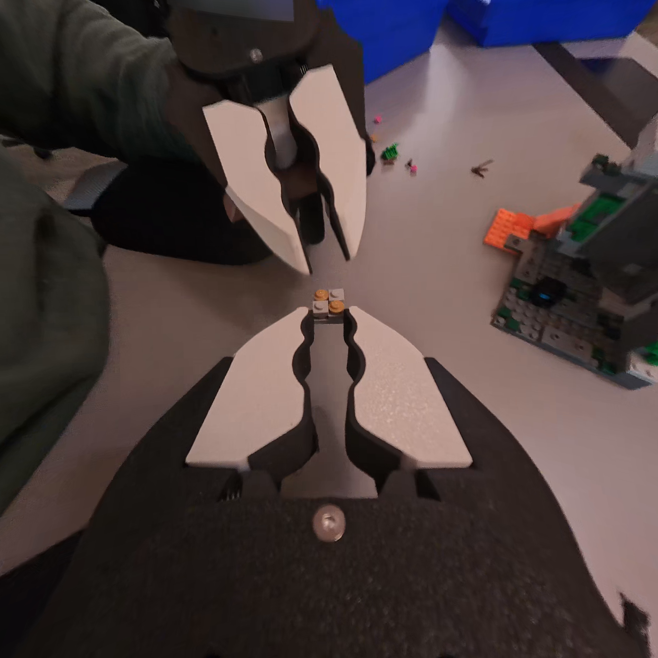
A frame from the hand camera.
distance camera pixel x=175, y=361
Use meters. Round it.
Approximately 0.20 m
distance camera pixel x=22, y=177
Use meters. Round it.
Approximately 0.20 m
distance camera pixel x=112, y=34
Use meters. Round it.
Approximately 0.22 m
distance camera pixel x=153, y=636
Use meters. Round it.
Approximately 0.04 m
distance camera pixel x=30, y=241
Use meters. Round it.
Approximately 0.19 m
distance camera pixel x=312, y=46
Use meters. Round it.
Approximately 0.14 m
